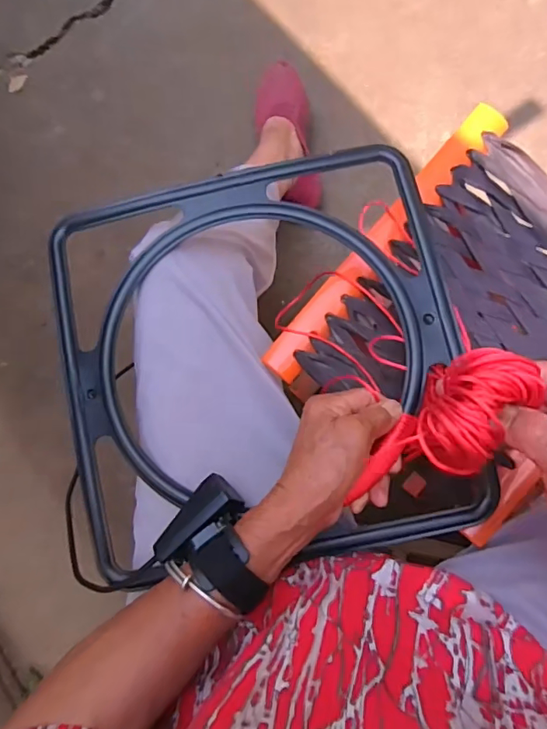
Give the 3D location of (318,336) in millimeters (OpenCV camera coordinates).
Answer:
(41, -25, 462)

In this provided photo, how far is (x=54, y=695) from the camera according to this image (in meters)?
0.299

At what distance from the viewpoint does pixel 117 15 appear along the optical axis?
92.2 cm

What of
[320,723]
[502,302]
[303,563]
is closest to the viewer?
[320,723]

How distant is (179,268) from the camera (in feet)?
1.418

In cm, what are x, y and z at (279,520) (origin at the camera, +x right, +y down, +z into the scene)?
(0.4, 10.3, 33.3)

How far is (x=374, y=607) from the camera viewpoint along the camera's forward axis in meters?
0.337

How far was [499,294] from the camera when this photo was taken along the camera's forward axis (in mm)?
462

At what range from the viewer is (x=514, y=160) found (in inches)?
18.70

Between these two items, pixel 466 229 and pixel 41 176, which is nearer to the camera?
pixel 466 229

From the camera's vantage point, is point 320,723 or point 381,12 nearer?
point 320,723

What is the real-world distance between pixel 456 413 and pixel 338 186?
0.613 metres

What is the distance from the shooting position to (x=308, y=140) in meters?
0.796

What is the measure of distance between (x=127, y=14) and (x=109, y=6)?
36 mm

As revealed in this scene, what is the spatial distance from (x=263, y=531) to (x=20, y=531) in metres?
0.665

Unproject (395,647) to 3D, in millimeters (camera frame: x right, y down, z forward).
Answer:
(75, 174, 308)

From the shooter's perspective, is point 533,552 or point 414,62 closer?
point 533,552

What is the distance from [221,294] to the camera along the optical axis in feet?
1.467

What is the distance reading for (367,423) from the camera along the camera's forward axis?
0.357 metres

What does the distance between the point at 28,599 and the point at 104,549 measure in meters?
0.524

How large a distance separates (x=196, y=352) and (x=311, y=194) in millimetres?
464

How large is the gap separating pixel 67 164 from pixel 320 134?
444 millimetres

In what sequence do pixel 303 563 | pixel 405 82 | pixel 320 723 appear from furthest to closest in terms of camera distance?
pixel 405 82, pixel 303 563, pixel 320 723
